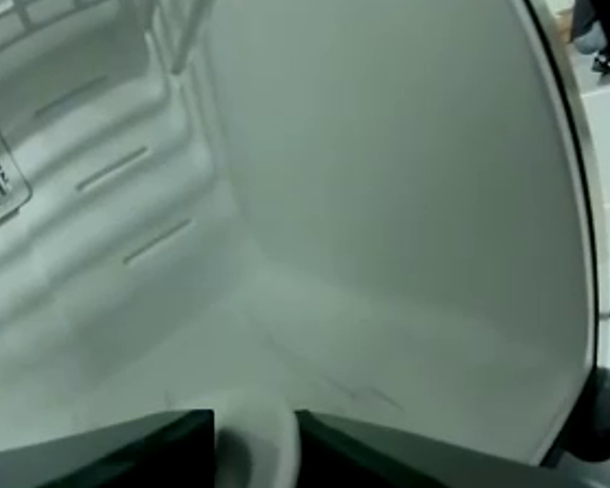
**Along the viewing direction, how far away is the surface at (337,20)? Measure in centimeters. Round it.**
Around 9 centimeters.

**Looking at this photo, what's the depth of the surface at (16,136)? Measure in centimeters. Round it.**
Approximately 16 centimeters.

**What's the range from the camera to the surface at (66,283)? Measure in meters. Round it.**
Around 0.18 meters.

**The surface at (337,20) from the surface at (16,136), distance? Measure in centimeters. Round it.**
I'd say 21 centimeters.

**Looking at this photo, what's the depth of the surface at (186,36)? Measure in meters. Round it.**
About 0.15 meters.

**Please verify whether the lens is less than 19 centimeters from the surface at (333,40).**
yes

